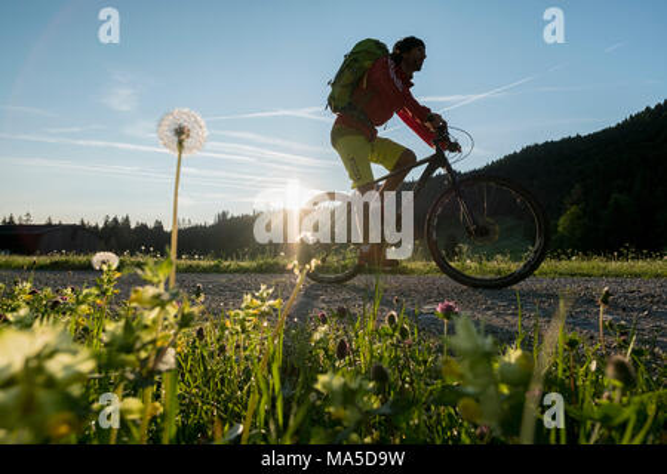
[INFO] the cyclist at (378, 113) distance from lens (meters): 3.15
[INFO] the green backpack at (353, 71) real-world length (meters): 0.48
